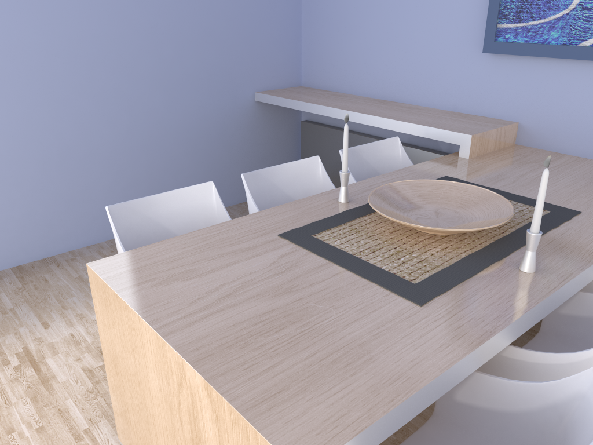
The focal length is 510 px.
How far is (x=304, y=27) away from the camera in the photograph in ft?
12.8

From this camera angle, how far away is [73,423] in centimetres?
192

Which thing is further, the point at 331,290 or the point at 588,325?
the point at 588,325

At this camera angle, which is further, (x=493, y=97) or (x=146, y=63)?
(x=146, y=63)

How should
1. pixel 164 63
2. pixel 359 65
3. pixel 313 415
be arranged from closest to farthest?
pixel 313 415
pixel 164 63
pixel 359 65

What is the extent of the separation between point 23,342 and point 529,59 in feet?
9.44

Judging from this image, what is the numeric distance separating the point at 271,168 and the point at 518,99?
57.6 inches

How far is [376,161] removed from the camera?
272cm

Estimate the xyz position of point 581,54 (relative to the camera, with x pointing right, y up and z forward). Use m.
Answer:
(1.35, 0.79, 2.43)

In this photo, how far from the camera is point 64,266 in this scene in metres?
3.08

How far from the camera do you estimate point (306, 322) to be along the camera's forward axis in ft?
4.15

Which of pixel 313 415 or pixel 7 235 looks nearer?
pixel 313 415

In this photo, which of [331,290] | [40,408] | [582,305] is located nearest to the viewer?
[331,290]

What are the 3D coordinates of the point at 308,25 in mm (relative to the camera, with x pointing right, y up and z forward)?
(94, 1480, 3866)

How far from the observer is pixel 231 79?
366 centimetres

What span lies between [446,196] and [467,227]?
261 millimetres

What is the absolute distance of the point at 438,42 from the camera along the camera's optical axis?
10.1ft

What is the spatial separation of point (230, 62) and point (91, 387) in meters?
2.38

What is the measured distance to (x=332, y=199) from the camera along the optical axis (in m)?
2.06

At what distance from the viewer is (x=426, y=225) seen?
178cm

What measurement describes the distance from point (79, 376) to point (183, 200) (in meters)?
0.89

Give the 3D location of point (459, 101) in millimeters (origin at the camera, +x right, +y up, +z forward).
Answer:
(973, 724, 3064)

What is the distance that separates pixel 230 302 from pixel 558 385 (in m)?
0.79
